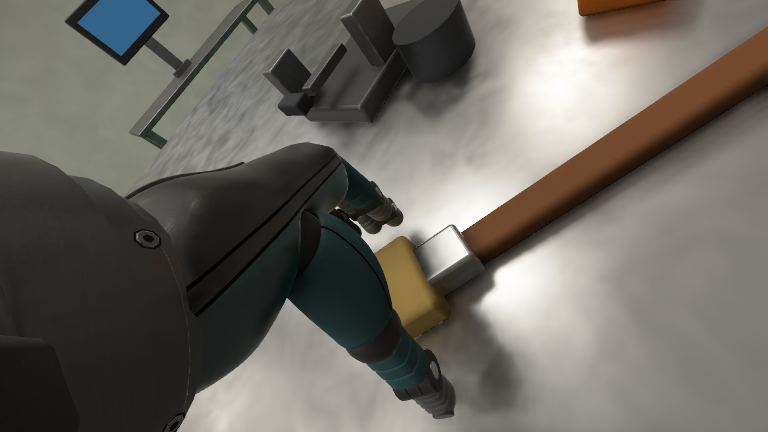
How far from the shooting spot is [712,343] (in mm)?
121

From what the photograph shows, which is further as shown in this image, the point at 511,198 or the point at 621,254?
the point at 511,198

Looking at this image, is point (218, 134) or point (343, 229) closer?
point (343, 229)

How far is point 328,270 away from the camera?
3.47 inches

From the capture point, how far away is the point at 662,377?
124mm

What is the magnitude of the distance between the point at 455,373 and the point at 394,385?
6.0 cm

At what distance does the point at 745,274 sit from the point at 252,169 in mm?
192

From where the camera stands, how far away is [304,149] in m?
0.118

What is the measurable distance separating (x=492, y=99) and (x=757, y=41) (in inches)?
5.50

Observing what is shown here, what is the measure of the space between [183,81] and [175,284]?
2.798m

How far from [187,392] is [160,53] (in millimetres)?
3143

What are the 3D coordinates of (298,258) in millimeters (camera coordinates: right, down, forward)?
(-23, 11, 82)

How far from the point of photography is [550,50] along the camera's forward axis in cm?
24.6

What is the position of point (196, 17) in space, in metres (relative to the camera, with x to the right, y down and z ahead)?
(-2.298, -2.433, 3.769)

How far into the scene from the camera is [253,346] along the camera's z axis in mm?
70

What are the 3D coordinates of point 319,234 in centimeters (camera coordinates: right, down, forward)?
(-1.9, 0.5, 9.1)

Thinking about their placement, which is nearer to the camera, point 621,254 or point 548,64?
point 621,254

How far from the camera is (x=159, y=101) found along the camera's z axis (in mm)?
2412

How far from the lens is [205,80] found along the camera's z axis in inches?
156.50

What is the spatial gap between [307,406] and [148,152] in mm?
4597

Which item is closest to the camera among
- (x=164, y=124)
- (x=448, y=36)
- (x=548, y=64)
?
(x=548, y=64)

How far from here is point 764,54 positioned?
0.146 m

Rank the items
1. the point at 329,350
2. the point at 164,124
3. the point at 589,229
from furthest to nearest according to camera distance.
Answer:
the point at 164,124 → the point at 329,350 → the point at 589,229
